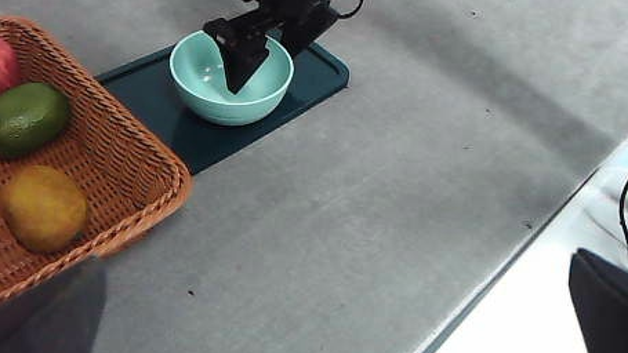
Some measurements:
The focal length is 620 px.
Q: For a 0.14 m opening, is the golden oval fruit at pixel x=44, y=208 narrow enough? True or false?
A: True.
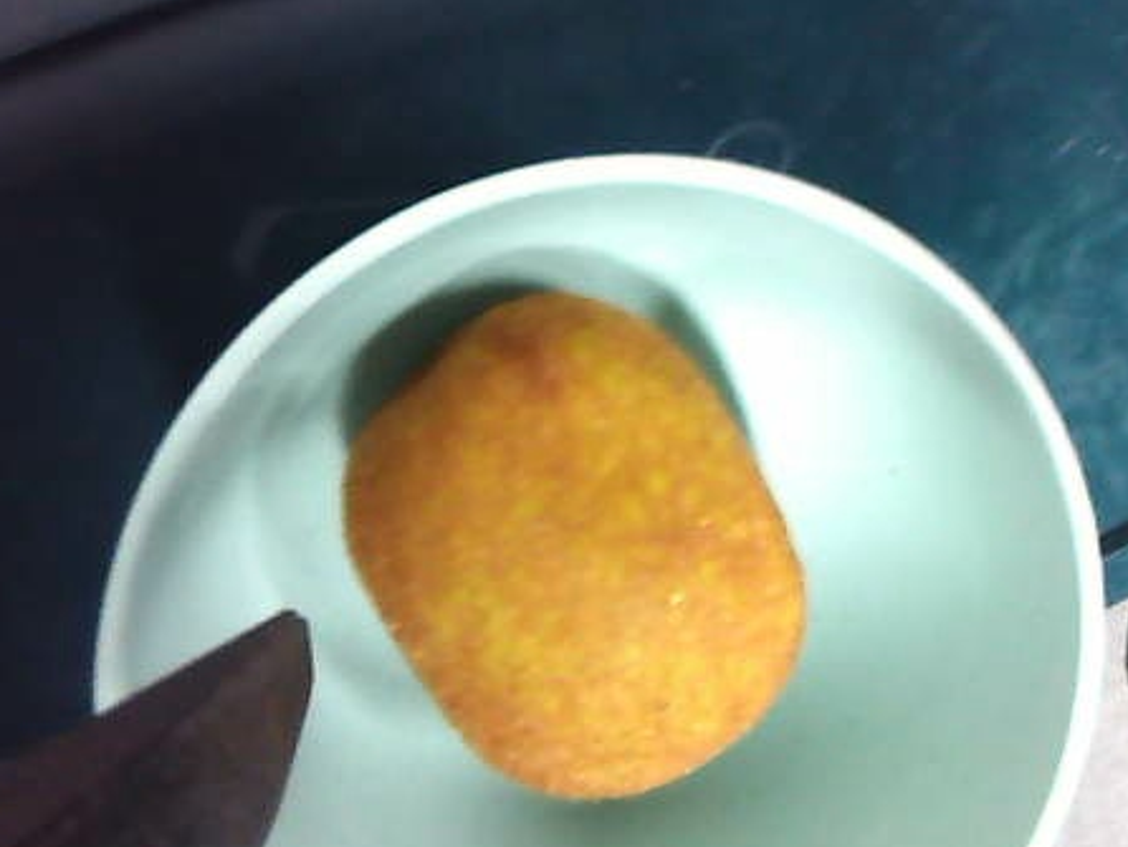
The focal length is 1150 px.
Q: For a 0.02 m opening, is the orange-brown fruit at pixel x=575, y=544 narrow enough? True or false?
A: False.
